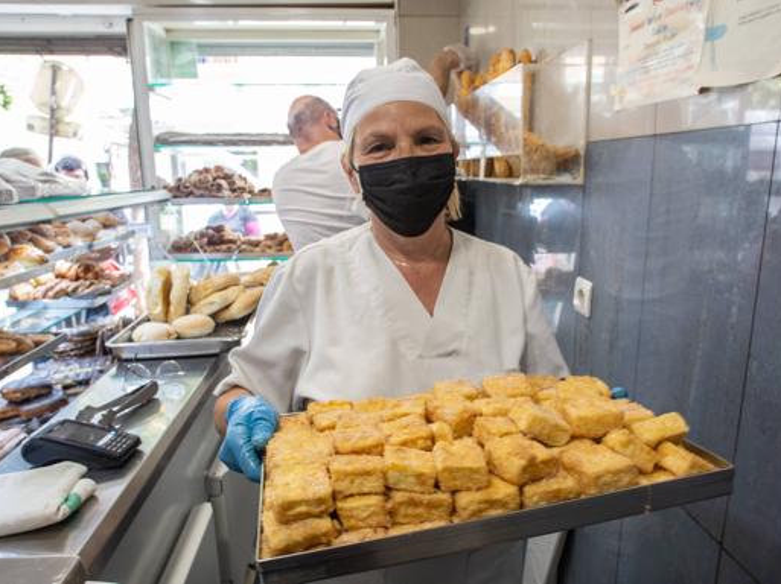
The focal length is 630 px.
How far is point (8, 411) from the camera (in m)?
1.076
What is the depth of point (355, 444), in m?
0.748
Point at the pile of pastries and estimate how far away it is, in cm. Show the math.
Position in the image: (457, 458)
Edge pixels: (265, 485), (685, 425)
Apparent size = sqrt((685 - 265)^2 + (485 - 425)^2) = 424 px
Real size ≈ 49.7 cm
Depth = focal length * real size / apparent size = 630 * 49.7 / 424 = 73.8 cm
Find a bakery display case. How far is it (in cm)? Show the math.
Position in the image: (524, 117)
Edge pixels: (459, 161), (588, 75)
Apparent size = sqrt((588 - 459)^2 + (161 - 75)^2) = 155 px
Real size ≈ 33.7 cm
Depth = focal length * real size / apparent size = 630 * 33.7 / 155 = 137.0 cm
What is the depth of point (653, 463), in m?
0.750
